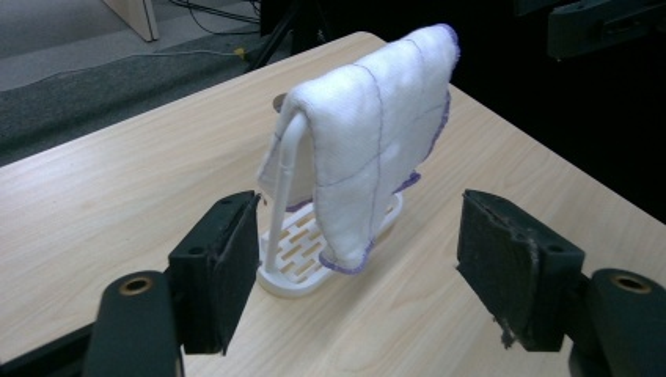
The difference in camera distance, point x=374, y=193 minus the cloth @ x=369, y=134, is 0.036 meters.
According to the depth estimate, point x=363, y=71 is 0.162 meters from the camera.
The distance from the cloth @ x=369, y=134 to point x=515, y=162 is 0.365 meters.
